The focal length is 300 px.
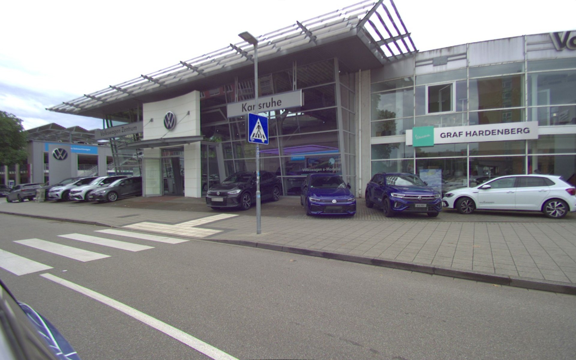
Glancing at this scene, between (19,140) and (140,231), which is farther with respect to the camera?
(19,140)

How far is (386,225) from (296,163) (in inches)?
1106

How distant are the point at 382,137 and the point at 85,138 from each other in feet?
182

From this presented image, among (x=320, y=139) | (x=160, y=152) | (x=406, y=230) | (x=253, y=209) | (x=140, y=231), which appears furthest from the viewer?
(x=320, y=139)

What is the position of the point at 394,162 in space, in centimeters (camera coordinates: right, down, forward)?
(666, -96, 1792)

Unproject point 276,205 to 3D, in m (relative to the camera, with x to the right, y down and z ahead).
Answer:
(-0.34, 1.21, 14.19)

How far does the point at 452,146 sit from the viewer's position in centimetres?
1483

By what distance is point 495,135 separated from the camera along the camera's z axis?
12896 millimetres

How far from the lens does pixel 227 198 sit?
1243cm

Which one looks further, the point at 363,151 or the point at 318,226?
the point at 363,151

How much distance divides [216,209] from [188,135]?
649 centimetres

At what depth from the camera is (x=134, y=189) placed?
20552 millimetres

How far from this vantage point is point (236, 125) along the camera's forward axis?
20.2m

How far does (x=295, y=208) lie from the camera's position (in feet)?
41.3

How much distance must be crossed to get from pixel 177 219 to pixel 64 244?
4.13m

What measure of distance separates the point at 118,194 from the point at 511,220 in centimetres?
2066

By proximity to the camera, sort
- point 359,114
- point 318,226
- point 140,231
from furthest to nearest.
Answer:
point 359,114 → point 140,231 → point 318,226

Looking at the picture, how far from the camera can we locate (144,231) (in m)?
9.36

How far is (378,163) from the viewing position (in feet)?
53.5

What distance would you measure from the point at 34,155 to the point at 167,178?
32.6m

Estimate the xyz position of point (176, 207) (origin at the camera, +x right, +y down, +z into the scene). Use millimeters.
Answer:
(-5381, 1389, 15085)

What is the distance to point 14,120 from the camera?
4098cm

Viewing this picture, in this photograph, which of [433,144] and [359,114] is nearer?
[433,144]
